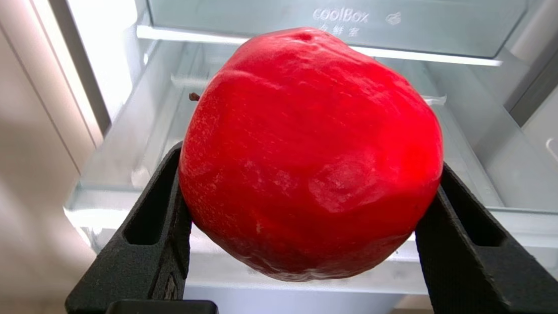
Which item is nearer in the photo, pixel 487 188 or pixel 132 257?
pixel 132 257

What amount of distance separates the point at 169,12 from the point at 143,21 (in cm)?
3.3

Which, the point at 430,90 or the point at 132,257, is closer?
the point at 132,257

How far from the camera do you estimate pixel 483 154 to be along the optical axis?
43.1 cm

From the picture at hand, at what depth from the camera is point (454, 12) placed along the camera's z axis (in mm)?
380

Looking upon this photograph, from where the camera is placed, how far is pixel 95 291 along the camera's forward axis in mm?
65

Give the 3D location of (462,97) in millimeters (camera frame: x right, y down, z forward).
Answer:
(274, -89, 485)

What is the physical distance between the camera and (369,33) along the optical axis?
400mm

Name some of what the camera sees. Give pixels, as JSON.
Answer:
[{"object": "open drawer", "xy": [245, 276]}, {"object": "apple", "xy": [310, 152]}]

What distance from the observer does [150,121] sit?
0.423 meters

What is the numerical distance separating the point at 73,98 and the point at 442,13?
1.590 feet

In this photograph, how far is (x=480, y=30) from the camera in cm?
39.5

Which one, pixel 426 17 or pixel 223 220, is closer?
pixel 223 220

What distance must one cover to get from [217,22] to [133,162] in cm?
19.6

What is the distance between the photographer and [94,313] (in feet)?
0.200

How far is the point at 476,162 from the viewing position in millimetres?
436

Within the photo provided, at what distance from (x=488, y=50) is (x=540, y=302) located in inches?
17.53

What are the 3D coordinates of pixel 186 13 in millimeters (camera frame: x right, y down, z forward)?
(-110, -171, 383)
